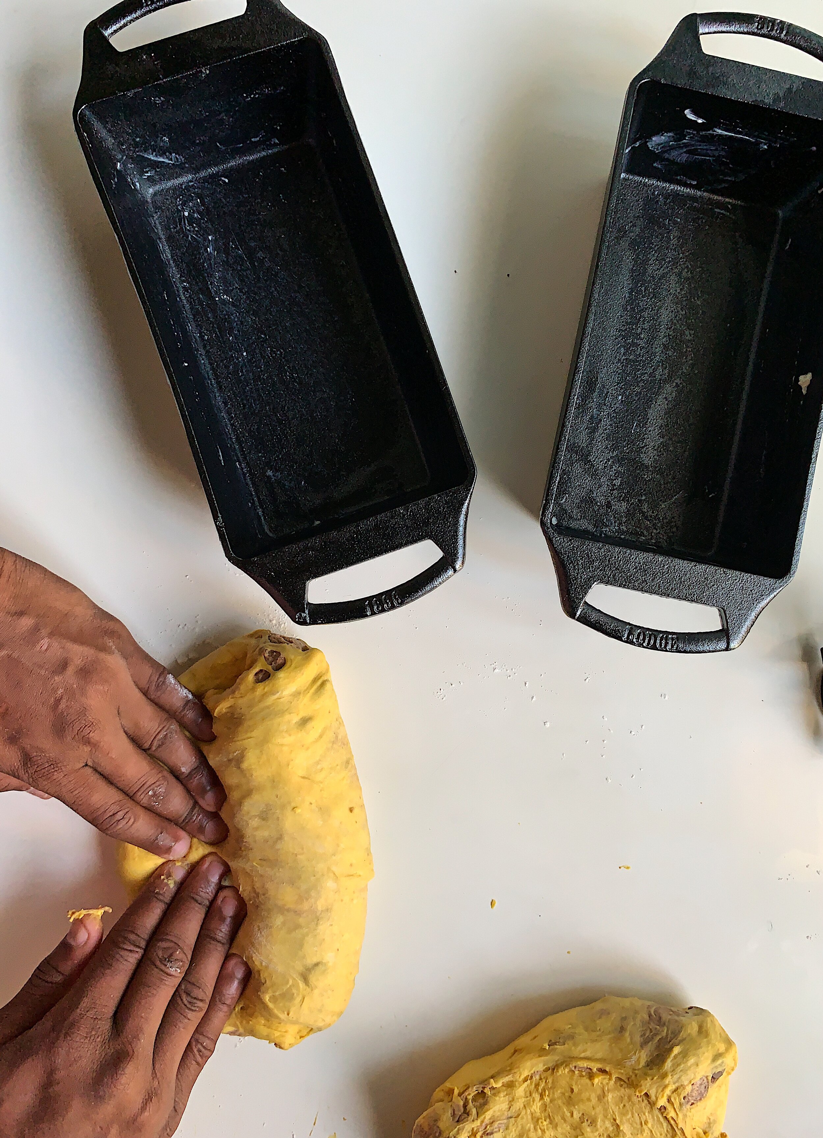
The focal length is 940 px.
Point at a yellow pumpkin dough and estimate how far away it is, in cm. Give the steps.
Location: (285, 832)
Edge pixels: (264, 631), (305, 1037)
Apparent size = sqrt((305 - 264)^2 + (1037 - 631)^2) = 408 px
True size ≈ 20.5 cm
Distance from the camera = focal length * true size / apparent size = 940 * 20.5 / 408 = 47.2 cm
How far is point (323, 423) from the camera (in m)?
0.500
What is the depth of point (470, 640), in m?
0.521
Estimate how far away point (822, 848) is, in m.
0.522
